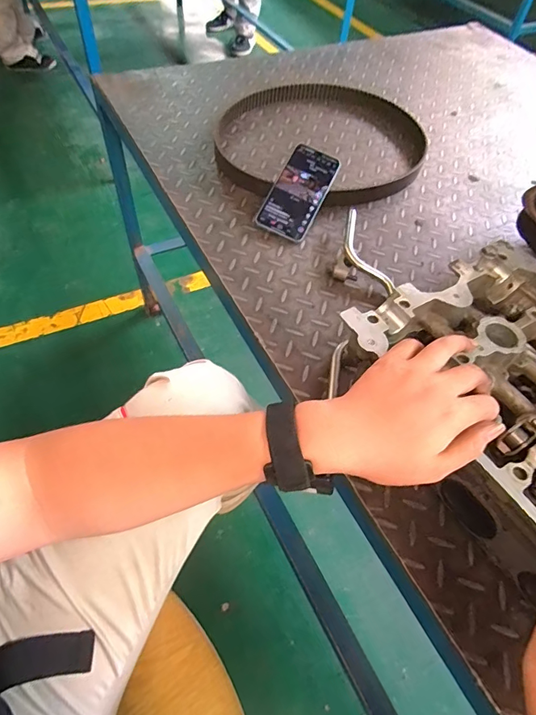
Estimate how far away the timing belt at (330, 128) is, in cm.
78.6
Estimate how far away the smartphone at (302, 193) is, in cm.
64.9
